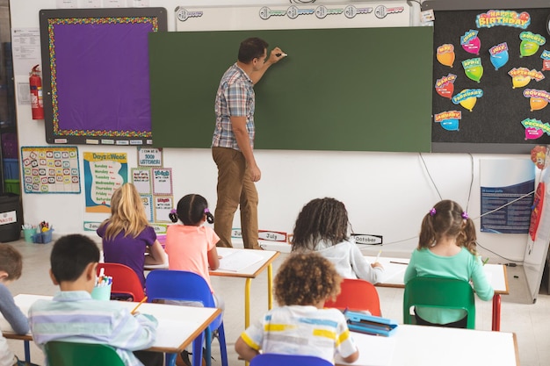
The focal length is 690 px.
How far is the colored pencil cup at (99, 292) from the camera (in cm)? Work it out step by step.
Edge pixels: (91, 292), (110, 292)
True size ≈ 7.4 cm
Size in the image = 110 − 91 = 19 px
Distance from the camera = focal length × true size ÷ size in the image = 690 × 7.4 ÷ 19 = 268.7 cm
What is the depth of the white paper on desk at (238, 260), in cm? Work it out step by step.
Edge pixels: (220, 260), (261, 260)
True size ≈ 21.9 cm
Size in the image = 261 − 220 = 41 px
Distance from the camera = focal length × true size ÷ size in the image = 690 × 21.9 ÷ 41 = 368.6 cm
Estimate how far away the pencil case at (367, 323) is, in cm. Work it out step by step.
Edge pixels: (344, 315), (398, 326)
True size ≈ 19.4 cm
Size in the image = √((398 − 344)² + (326 − 315)²) = 55 px
Distance from the camera = focal length × true size ÷ size in the image = 690 × 19.4 ÷ 55 = 243.4 cm
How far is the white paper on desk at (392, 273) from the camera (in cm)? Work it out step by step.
Edge pixels: (381, 283), (407, 263)
True size ≈ 16.2 cm
Size in the image = √((407 − 381)² + (283 − 263)²) = 33 px
Distance from the camera = focal length × true size ÷ size in the image = 690 × 16.2 ÷ 33 = 338.7 cm
